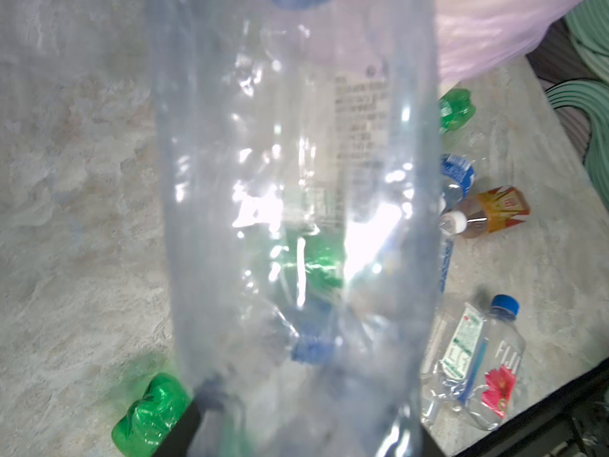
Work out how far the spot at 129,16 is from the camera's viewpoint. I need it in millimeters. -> ~384 millimeters
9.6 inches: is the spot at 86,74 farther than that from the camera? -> yes
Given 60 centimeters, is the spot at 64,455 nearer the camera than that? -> yes
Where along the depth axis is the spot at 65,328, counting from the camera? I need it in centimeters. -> ~26.3 centimeters
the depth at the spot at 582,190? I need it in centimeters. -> ~58.4 centimeters
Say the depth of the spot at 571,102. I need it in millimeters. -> ~666 millimeters
